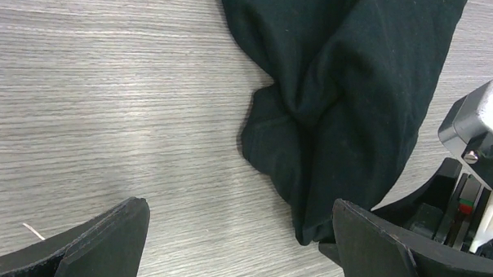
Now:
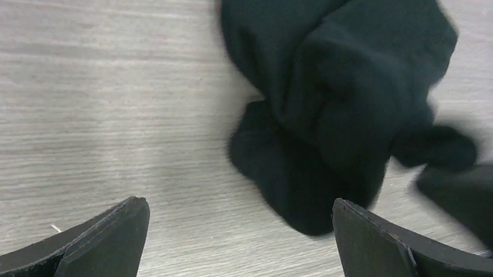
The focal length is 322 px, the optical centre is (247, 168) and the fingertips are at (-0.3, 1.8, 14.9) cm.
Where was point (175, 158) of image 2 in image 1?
[164, 143]
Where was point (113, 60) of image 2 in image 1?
[87, 29]
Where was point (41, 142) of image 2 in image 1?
[4, 128]
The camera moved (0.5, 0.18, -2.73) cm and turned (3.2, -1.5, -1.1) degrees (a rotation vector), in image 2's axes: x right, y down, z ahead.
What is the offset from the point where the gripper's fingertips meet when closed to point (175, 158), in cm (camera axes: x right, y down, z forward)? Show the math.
In image 1: (164, 143)
Lens distortion: small
Without the rotation = (164, 143) rotated by (-3.2, 1.5, 1.1) degrees = (173, 160)
Shift in x = 173 - 175 = -2 px, too small to triangulate
Depth ~ 25.0 cm
Right of the camera = (x - centre x) * depth / focal length = (175 - 247) * 25.0 / 322 = -5.6 cm
Down from the camera = (y - centre y) * depth / focal length = (158 - 168) * 25.0 / 322 = -0.8 cm
From the fingertips = (right, down, depth) - fingertips = (-5.6, -0.8, 25.0) - (-0.3, 1.8, 14.9) = (-5.3, -2.6, 10.1) cm
Between the fingers? no
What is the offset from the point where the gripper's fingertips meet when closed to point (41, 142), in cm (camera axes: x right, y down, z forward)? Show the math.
In image 1: (4, 128)
Lens distortion: small
Without the rotation = (4, 128) rotated by (-3.2, 1.5, 1.1) degrees = (19, 142)
Shift in x = 19 - 41 = -22 px
Pixels from centre = 19 - 247 = -228 px
Depth = (focal length * move right - pixels from centre * move ahead) / shift = (322 * 0.5 - (-228) * (-2.73)) / (-22) = (161 - 622.44) / (-22) = -461.44 / (-22) = 21.0 cm
Right of the camera ~ -13.6 cm
Down from the camera ~ -1.7 cm
From the fingertips = (right, down, depth) - fingertips = (-13.6, -1.7, 21.0) - (-0.3, 1.8, 14.9) = (-13.3, -3.5, 6.1) cm
Between the fingers? no
